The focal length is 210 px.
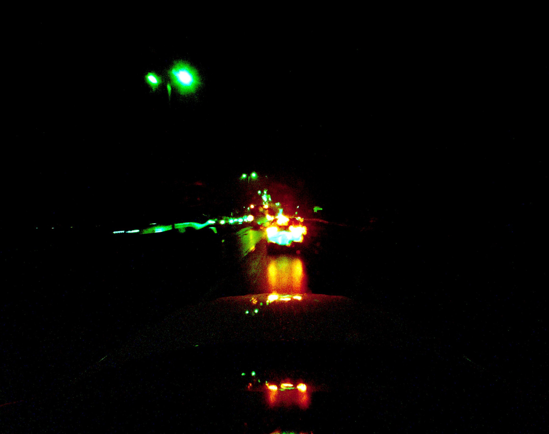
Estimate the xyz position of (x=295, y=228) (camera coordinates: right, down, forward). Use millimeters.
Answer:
(783, 585, 9208)

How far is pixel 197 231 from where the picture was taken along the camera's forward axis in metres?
15.7

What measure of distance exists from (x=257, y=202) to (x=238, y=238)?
29067 mm

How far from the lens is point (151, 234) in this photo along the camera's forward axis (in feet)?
33.2

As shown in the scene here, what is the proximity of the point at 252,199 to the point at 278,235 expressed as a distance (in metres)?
34.5

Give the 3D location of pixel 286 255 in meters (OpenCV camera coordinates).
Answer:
(0.32, 1.58, 8.23)

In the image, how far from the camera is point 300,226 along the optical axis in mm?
9834

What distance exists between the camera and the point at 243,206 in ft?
140

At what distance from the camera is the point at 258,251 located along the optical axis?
897cm

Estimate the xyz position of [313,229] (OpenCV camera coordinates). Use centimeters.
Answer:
(678, 259, 3983)

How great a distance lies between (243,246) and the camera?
10.6 meters

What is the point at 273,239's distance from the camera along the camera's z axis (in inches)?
359

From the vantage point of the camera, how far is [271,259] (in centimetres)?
736

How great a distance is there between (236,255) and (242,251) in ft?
2.90

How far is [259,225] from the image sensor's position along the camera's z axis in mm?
27620
